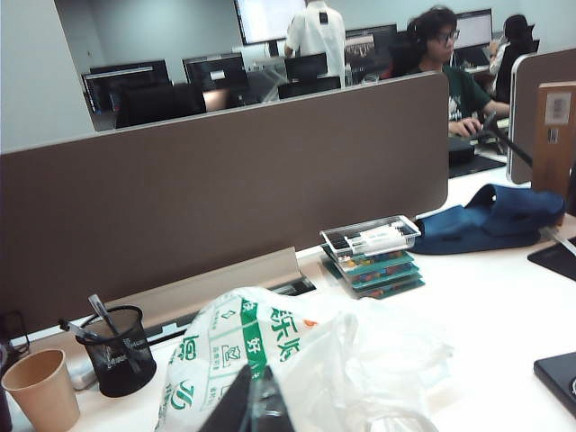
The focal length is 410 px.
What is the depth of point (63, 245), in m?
0.705
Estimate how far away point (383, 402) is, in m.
0.333
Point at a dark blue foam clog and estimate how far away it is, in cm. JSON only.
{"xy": [502, 218], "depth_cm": 79.6}
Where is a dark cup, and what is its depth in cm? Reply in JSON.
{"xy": [122, 362], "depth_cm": 58.6}
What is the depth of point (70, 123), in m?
2.178
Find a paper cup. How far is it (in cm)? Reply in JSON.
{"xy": [39, 382], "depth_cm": 49.4}
